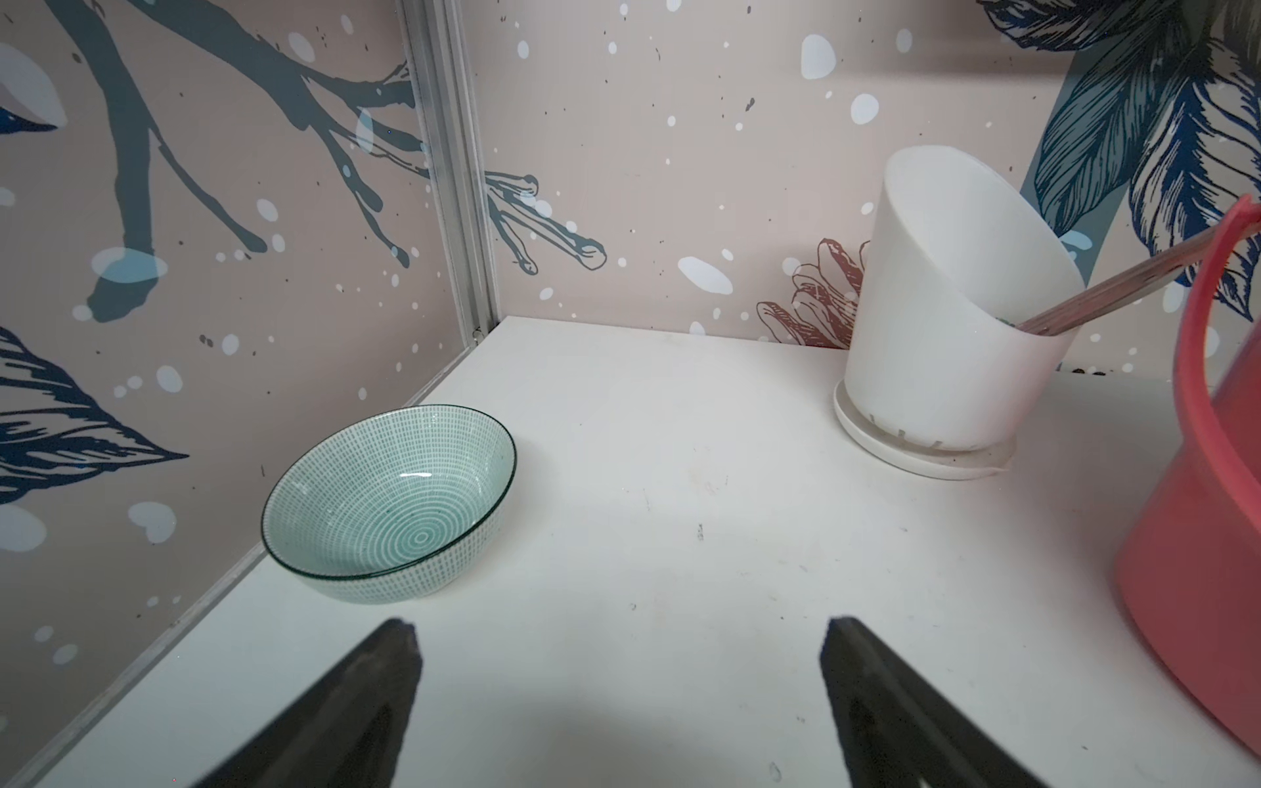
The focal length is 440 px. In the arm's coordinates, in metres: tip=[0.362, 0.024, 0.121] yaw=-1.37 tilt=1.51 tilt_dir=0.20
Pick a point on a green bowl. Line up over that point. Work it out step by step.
Green bowl: pixel (387, 504)
Where the gripper would land: below the image
Gap right in the image ≈ -0.133 m
Gap up in the image ≈ 0.129 m
Image right, in the arm's axes = (cos(yaw), sin(yaw)) = (cos(-1.37), sin(-1.37)) = (0.199, -0.980)
Image up, in the arm's axes = (-sin(yaw), cos(yaw)) = (0.980, 0.199)
Move = gap right · image right + gap up · image up = -0.133 · (0.199, -0.980) + 0.129 · (0.980, 0.199) = (0.100, 0.156) m
Target = tip + move = (0.362, 0.024) + (0.100, 0.156) = (0.462, 0.180) m
Distance to move = √(0.100² + 0.156²) = 0.185 m
Lined up already (within 0.02 m)? 0.185 ≥ 0.02, so no
